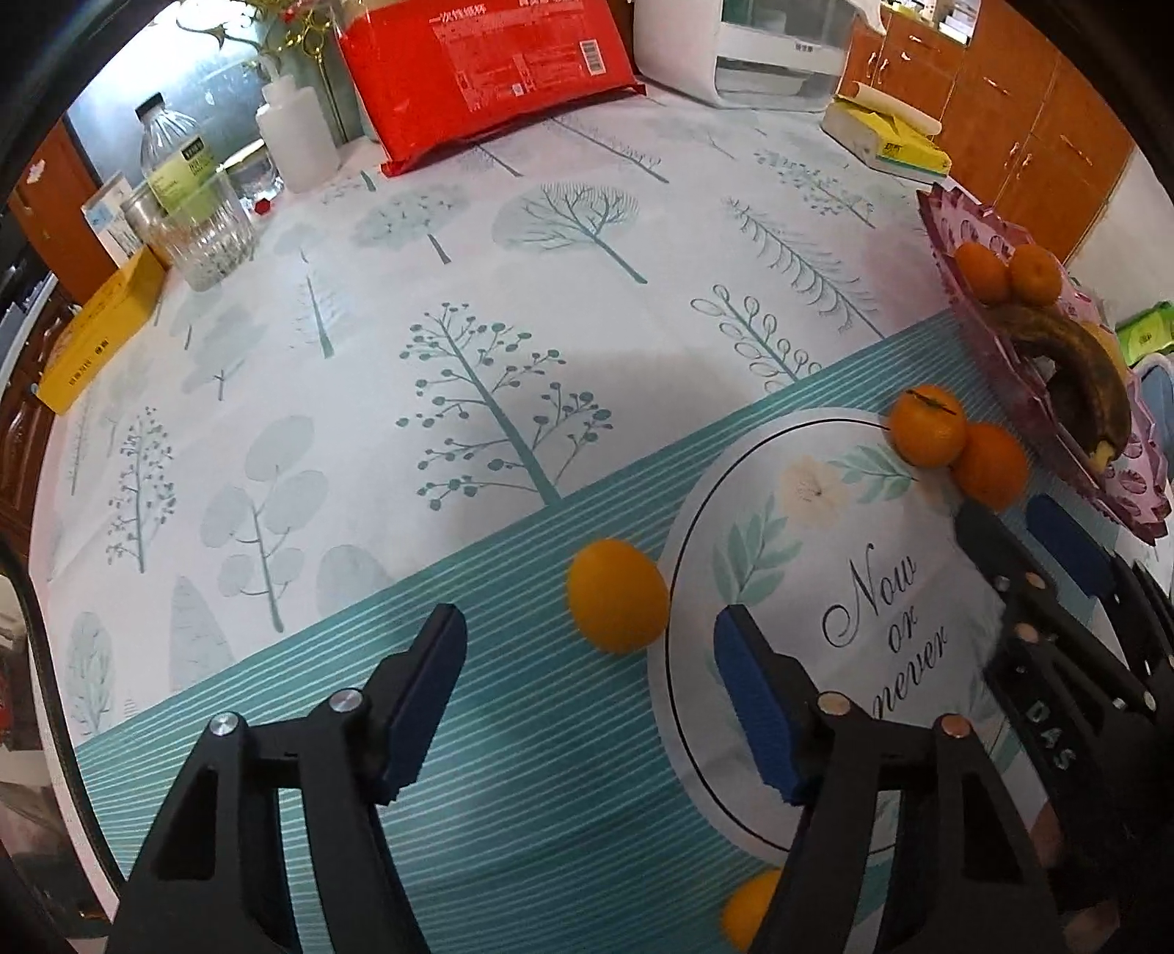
Reading the photo left to right like a line of English text, do you come to the smaller orange located at <927, 419> after or before the photo's centre?
Answer: after
Which arrow key, right or left, moves a cursor on this image from the smaller orange located at <927, 419> toward the yellow fruit located at <617, 594>?
Answer: left
